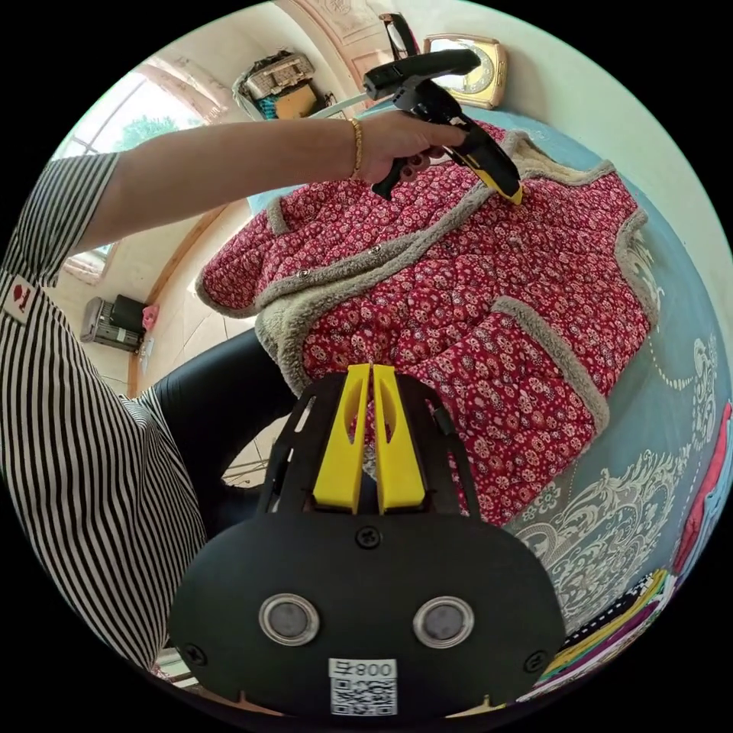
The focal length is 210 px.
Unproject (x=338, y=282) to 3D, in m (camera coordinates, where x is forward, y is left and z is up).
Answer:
(0.256, 0.041, 0.116)

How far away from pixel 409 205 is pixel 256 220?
260 millimetres

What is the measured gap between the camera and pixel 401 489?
0.062 metres

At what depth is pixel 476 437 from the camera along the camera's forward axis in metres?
0.174

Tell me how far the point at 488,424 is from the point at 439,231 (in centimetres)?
22.0

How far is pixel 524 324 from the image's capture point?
161 mm

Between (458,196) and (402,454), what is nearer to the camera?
(402,454)

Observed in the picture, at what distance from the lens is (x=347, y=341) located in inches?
8.90

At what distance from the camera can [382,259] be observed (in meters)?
0.241

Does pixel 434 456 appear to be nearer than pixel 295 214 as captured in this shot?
Yes

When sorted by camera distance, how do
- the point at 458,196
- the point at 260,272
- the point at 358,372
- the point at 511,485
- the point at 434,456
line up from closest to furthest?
1. the point at 434,456
2. the point at 358,372
3. the point at 511,485
4. the point at 458,196
5. the point at 260,272

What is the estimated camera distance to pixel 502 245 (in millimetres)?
199

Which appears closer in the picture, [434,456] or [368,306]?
[434,456]

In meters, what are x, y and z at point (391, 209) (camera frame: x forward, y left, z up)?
(0.250, -0.029, 0.232)

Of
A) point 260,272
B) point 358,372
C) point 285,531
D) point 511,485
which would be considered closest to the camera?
point 285,531

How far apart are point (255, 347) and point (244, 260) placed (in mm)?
157

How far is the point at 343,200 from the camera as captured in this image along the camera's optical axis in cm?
27.5

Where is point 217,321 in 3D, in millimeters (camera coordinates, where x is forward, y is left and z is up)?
(1230, 1053, 358)

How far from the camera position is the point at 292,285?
10.39 inches

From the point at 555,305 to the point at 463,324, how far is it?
108mm

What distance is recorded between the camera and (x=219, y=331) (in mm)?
1200

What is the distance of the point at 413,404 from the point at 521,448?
146 mm

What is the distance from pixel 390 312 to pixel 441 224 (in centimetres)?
13.3
